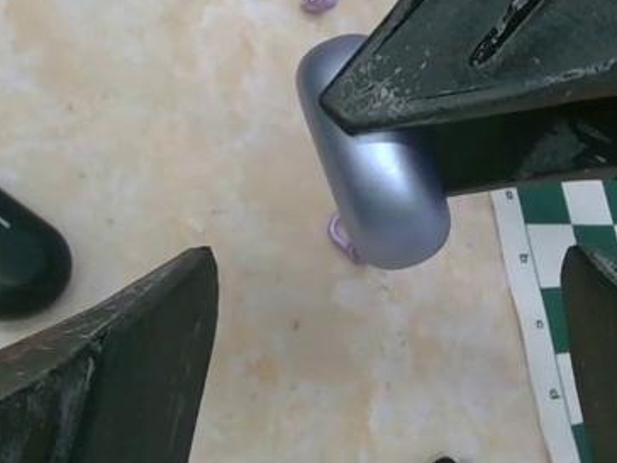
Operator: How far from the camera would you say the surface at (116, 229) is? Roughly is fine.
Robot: 316 millimetres
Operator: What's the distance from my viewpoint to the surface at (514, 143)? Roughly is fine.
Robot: 206 millimetres
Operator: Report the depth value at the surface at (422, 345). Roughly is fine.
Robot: 361 millimetres
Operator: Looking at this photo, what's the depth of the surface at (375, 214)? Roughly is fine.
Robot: 176 millimetres
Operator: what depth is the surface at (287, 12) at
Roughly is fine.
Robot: 387 millimetres
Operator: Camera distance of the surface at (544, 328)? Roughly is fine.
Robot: 395 millimetres
